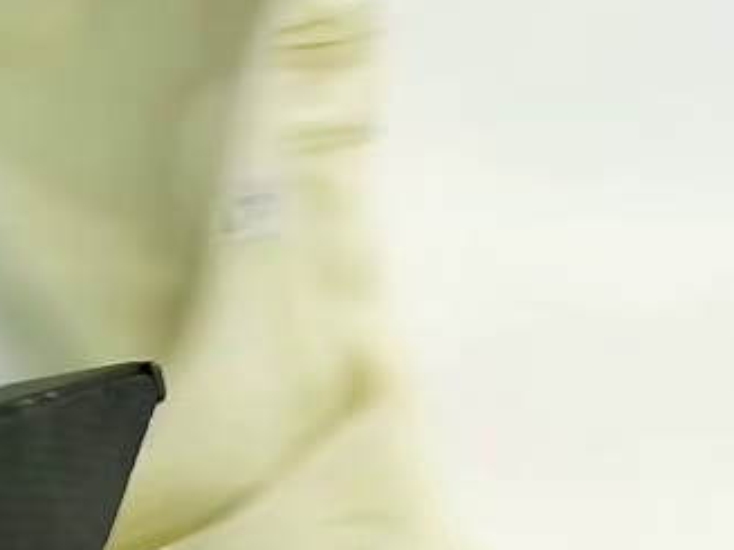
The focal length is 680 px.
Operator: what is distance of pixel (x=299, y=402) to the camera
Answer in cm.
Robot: Looks like 19.4 cm.
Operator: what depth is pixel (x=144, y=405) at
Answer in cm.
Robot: Roughly 10.2 cm from the viewpoint.
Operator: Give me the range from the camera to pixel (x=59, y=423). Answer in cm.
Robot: Close to 8.3 cm.
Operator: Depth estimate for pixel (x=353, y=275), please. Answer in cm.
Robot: Its depth is about 22.5 cm.
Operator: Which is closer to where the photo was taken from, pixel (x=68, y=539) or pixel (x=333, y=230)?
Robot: Going with pixel (x=68, y=539).
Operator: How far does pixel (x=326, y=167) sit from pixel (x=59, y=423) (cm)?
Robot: Close to 17.2 cm.
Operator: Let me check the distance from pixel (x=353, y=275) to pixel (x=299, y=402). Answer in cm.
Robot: Somewhere around 4.9 cm.
